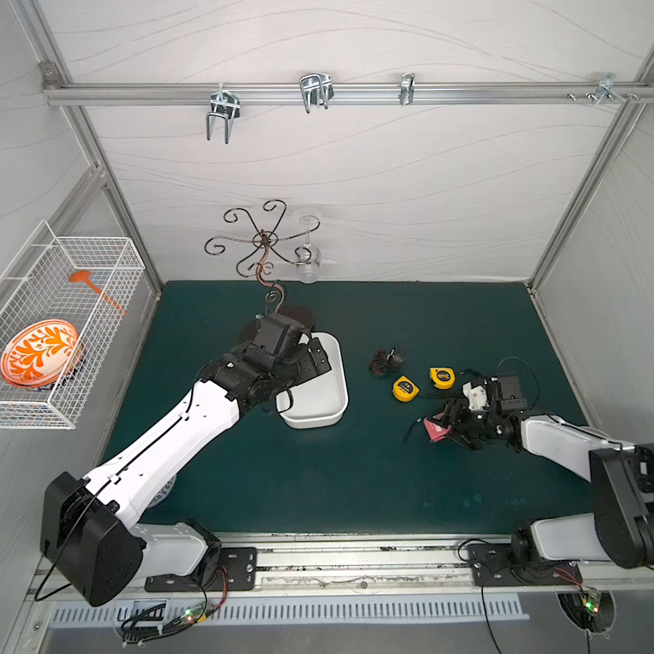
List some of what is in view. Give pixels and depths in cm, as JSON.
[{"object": "right metal hook", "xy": [607, 79], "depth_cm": 78.0}, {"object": "orange white patterned plate", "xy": [34, 350], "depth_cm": 64.5}, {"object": "copper wire glass stand", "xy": [267, 242], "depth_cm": 88.3}, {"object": "loop metal hook", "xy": [320, 86], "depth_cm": 77.3}, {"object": "double prong metal hook", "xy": [224, 103], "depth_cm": 79.5}, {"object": "aluminium top rail", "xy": [206, 93], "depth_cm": 79.5}]
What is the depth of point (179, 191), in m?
1.009
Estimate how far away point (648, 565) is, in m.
0.428
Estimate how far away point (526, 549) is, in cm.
66.6
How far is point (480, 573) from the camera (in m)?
0.741
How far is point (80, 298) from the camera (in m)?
0.764
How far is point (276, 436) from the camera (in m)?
0.906
